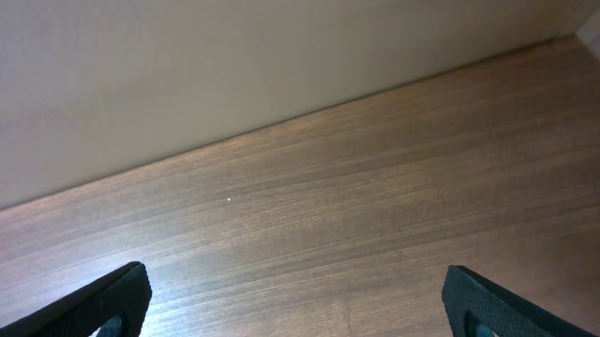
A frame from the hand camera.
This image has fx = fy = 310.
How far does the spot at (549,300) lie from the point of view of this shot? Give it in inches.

14.3 inches

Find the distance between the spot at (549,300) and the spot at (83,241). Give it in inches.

26.1 inches

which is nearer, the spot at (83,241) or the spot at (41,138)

the spot at (41,138)

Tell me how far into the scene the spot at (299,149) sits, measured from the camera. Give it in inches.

19.4 inches

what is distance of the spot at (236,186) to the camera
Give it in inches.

19.1 inches

